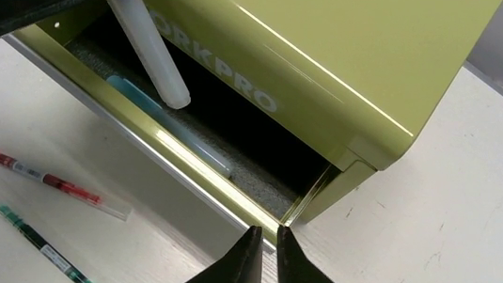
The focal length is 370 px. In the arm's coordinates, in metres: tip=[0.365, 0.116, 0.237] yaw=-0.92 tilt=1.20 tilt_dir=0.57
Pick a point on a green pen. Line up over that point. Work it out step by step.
Green pen: pixel (24, 228)
Where the gripper would land: (235, 278)
Offset right in the image ~ -0.193 m
Offset up in the image ~ 0.039 m
Image right, in the arm's axes = (cos(yaw), sin(yaw)) = (cos(-0.92), sin(-0.92)) = (0.606, -0.796)
Image up, in the arm's axes = (-sin(yaw), cos(yaw)) = (0.796, 0.606)
Move = offset right * image right + offset up * image up = -0.193 * (0.606, -0.796) + 0.039 * (0.796, 0.606) = (-0.086, 0.177) m
Target = tip + move = (0.365, 0.116) + (-0.086, 0.177) = (0.279, 0.293) m
Distance to move = sqrt((-0.086)**2 + 0.177**2) = 0.197 m
Already lined up (within 0.02 m)? 0.197 >= 0.02, so no
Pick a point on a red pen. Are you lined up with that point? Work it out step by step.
Red pen: pixel (93, 198)
Where the gripper would land: (235, 278)
Offset right in the image ~ -0.137 m
Offset up in the image ~ 0.069 m
Image right, in the arm's axes = (cos(yaw), sin(yaw)) = (cos(-0.92), sin(-0.92)) = (0.606, -0.796)
Image up, in the arm's axes = (-sin(yaw), cos(yaw)) = (0.796, 0.606)
Move = offset right * image right + offset up * image up = -0.137 * (0.606, -0.796) + 0.069 * (0.796, 0.606) = (-0.028, 0.151) m
Target = tip + move = (0.365, 0.116) + (-0.028, 0.151) = (0.337, 0.267) m
Distance to move = sqrt((-0.028)**2 + 0.151**2) = 0.154 m
Lined up (within 0.02 m)? 0.154 >= 0.02, so no
